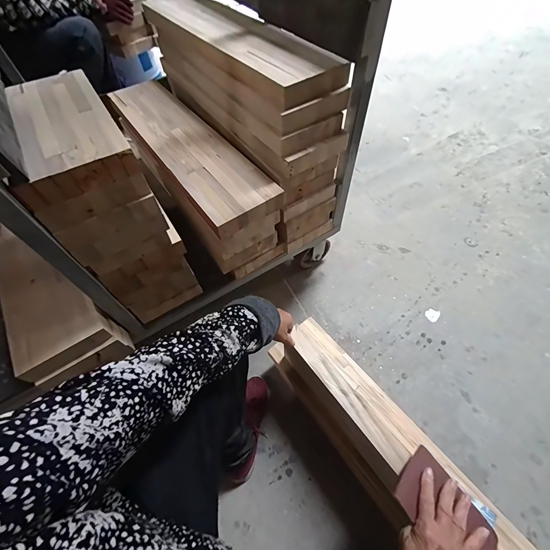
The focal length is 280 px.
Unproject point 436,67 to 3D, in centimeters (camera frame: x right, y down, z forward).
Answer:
(105.5, -135.1, 184.5)

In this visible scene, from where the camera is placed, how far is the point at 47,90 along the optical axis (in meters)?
0.488

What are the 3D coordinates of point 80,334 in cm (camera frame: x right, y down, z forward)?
(-35.3, 10.9, 51.7)

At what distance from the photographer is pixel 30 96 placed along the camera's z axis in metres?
0.488

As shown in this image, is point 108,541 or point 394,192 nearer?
point 108,541

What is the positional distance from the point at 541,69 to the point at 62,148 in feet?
8.703

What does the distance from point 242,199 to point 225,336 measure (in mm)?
275

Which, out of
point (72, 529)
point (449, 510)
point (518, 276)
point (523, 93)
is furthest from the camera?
point (523, 93)

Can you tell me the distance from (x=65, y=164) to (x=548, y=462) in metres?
1.119

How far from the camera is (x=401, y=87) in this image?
1.730 m

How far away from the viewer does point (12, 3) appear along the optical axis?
891 millimetres

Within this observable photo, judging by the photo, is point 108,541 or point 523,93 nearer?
point 108,541

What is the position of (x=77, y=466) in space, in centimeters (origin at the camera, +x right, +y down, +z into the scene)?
(-14.7, 14.3, 21.2)

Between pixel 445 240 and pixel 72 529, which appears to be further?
pixel 445 240

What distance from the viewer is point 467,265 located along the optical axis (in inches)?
38.21

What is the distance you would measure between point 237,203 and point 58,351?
0.411 meters

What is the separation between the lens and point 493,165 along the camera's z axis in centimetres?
127.8

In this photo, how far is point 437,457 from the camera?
1.863 feet

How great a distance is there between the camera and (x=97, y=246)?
17.61 inches

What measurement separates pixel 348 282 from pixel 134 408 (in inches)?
30.95

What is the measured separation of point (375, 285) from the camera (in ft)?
3.093

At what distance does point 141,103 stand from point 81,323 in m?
0.602

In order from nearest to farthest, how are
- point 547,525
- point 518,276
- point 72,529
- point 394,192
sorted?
point 72,529, point 547,525, point 518,276, point 394,192
